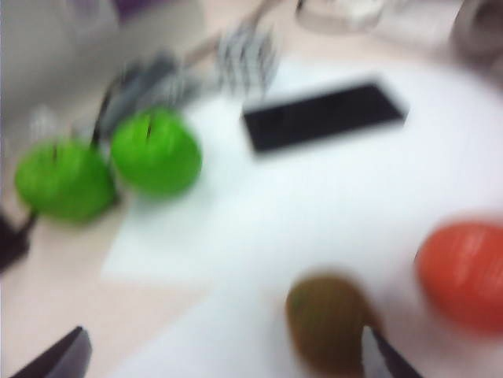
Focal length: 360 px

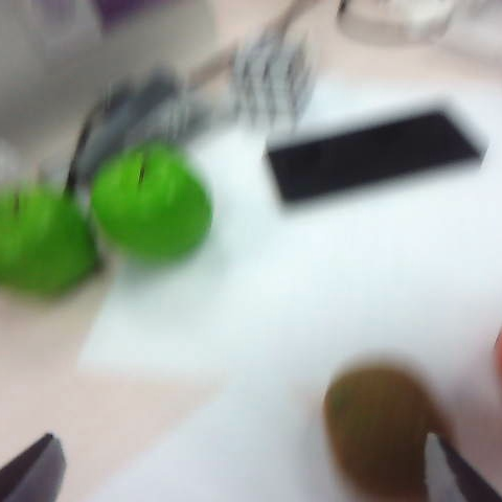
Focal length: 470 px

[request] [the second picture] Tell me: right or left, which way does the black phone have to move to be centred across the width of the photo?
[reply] left
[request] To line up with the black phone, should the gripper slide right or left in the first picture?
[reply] right
